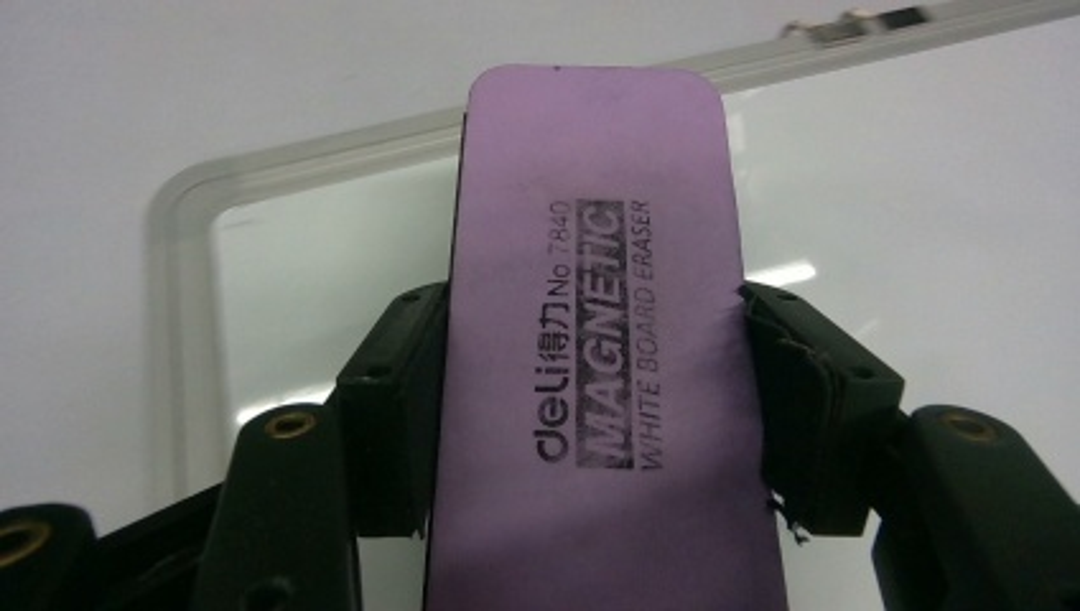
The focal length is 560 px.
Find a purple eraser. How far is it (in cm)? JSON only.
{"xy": [602, 512], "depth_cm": 7.4}
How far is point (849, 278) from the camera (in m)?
0.152
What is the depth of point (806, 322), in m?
0.079
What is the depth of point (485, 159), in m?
0.096
